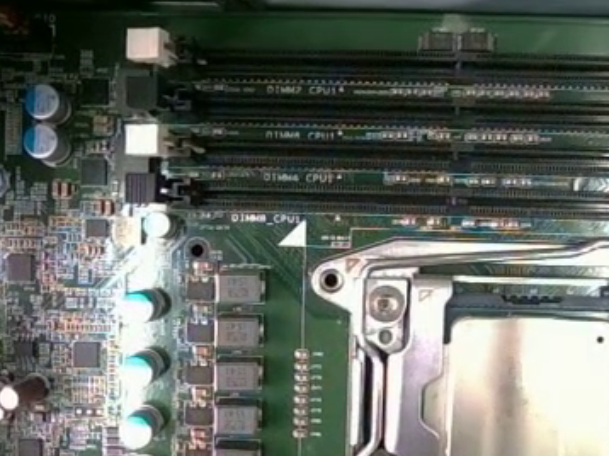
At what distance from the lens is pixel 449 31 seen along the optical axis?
0.163 metres

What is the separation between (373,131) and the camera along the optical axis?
0.162 meters

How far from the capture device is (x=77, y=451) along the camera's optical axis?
0.163 metres

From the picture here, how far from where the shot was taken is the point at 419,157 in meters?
0.162

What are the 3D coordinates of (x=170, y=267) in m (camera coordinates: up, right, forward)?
(-0.010, -0.032, 0.163)

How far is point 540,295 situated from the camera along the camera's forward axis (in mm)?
159

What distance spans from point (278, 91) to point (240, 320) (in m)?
0.055

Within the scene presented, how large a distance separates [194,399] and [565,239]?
97 mm

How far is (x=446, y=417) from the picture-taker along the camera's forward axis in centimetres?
15.3

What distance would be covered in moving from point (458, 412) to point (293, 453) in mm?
41

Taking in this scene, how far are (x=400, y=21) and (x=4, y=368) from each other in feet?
0.419

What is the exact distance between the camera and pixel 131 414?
0.156 m

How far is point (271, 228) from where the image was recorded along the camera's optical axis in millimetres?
163

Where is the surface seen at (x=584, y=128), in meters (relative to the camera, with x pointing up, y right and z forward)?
(0.023, 0.065, 0.160)

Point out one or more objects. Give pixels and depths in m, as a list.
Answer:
- cpu (529, 404): 0.152 m
- nearby capacitors (138, 427): 0.154 m
